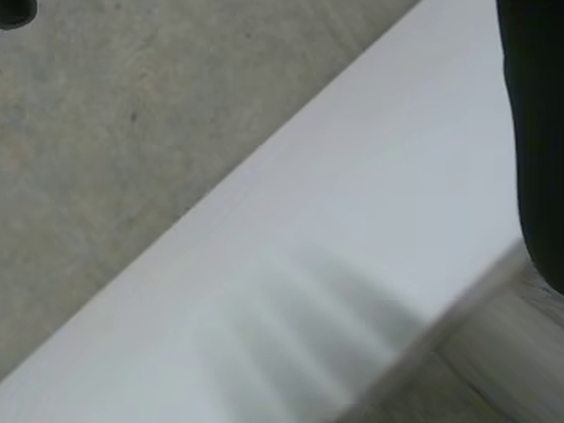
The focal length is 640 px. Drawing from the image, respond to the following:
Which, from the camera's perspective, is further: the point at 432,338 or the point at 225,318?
the point at 225,318

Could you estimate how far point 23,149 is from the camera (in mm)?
539

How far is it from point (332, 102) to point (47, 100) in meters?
0.251

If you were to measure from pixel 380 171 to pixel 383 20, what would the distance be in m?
0.264

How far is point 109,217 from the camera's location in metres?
0.579

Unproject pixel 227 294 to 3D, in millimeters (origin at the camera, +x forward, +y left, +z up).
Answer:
(429, 37, -55)

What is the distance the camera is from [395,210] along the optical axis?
0.378 metres

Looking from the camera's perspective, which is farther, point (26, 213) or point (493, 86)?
point (26, 213)

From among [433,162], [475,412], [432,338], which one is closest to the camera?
[475,412]

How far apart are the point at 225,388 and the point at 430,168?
0.177m

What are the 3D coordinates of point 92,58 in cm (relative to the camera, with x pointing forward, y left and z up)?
(54.1, 16.5, 13.3)

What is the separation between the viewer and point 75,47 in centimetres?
53.4

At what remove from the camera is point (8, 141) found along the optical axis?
0.534 meters

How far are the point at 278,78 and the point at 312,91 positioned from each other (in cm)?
3.7

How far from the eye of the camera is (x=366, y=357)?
0.298 meters

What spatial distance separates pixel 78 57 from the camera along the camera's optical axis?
537mm

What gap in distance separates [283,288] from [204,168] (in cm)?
23.7

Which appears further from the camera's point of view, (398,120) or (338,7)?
(338,7)

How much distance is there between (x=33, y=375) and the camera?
53.9 cm

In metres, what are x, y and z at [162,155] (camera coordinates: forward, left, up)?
(0.583, 0.111, 0.052)

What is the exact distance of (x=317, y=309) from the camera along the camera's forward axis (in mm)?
352

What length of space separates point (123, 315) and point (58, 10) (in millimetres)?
262

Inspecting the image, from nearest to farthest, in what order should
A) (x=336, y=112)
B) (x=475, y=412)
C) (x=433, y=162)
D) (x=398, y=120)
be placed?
(x=475, y=412) → (x=433, y=162) → (x=398, y=120) → (x=336, y=112)
